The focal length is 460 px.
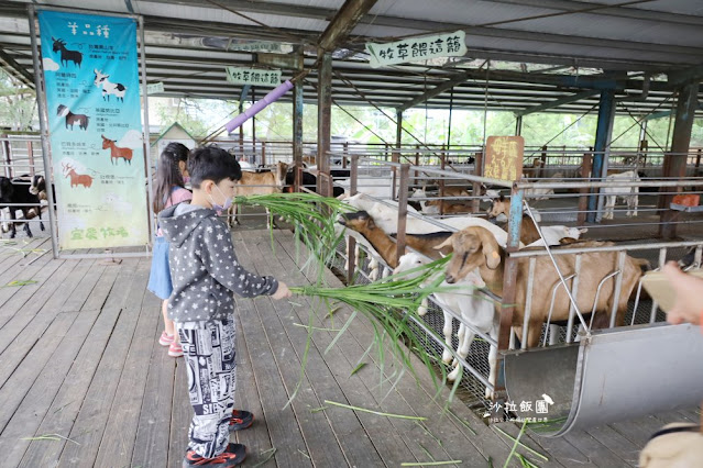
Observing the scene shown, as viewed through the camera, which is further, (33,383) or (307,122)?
(307,122)

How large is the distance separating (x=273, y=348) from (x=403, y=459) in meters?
1.34

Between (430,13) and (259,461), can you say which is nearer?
(259,461)

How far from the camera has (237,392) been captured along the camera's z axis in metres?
2.62

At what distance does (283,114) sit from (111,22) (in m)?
24.2

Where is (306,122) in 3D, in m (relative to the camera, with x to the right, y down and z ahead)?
(-2.74, -6.79, 28.22)

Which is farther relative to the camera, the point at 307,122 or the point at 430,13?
the point at 307,122

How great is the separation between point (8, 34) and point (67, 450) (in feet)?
21.9

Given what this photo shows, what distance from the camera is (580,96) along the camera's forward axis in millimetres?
11031

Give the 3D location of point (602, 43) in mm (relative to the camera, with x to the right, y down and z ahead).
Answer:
(3360, -2557, 6219)

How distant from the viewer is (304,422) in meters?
2.35

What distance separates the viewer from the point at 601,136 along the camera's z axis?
340 inches

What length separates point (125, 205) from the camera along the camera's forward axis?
16.3 feet

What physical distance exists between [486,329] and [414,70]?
657cm

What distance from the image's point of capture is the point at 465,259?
7.81 feet

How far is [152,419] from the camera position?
236 centimetres

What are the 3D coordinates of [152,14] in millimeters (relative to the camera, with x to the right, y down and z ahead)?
(-2237, -2465, 5215)

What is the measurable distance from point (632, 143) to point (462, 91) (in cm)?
2485

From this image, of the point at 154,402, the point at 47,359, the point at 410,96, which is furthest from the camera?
the point at 410,96

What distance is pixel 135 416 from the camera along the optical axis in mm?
2375

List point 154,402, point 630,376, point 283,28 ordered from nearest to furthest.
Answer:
point 630,376
point 154,402
point 283,28

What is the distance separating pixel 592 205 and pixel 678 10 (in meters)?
4.33

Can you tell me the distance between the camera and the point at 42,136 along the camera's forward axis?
15.4ft
